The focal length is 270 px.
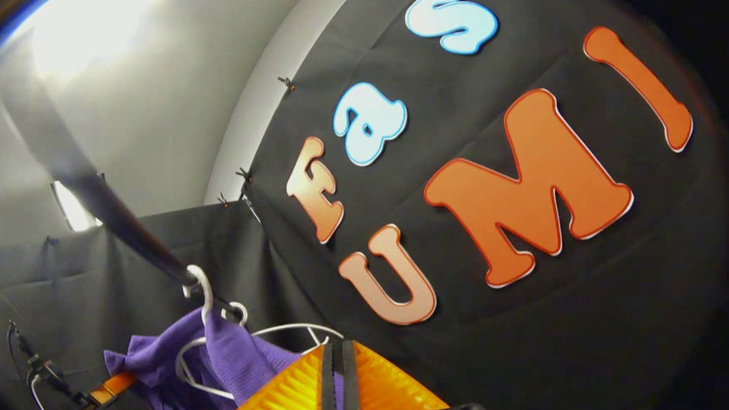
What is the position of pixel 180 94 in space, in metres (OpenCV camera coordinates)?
(-1.503, -1.131, 1.705)

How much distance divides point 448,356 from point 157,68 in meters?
2.582

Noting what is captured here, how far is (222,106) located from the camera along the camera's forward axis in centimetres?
216.6

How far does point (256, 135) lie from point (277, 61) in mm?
756

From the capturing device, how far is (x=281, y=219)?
41.68 inches

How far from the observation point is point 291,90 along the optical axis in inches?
38.23

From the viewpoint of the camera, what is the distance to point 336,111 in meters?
0.804

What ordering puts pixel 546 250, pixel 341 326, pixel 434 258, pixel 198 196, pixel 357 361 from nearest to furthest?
pixel 357 361 → pixel 546 250 → pixel 434 258 → pixel 341 326 → pixel 198 196

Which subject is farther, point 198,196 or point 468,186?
point 198,196

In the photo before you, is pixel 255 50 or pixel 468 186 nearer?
pixel 468 186

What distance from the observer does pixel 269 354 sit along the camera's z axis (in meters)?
0.167

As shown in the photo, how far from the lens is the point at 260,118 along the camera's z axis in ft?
6.577

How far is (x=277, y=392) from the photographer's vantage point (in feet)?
0.257

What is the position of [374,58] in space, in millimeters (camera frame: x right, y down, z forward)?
(45, -492, 679)

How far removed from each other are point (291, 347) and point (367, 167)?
757 millimetres

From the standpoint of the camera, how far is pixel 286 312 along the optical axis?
944mm

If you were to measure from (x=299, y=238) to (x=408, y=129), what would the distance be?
0.628 metres

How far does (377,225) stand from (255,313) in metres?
0.605

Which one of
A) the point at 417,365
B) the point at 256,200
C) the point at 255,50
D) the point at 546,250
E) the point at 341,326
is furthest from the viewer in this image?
the point at 255,50

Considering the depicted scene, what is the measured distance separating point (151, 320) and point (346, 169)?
2.867 feet

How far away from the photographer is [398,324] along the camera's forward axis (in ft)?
2.430

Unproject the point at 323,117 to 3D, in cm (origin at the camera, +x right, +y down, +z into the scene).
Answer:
(-12.8, -33.6, 84.6)

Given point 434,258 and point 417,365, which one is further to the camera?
point 417,365
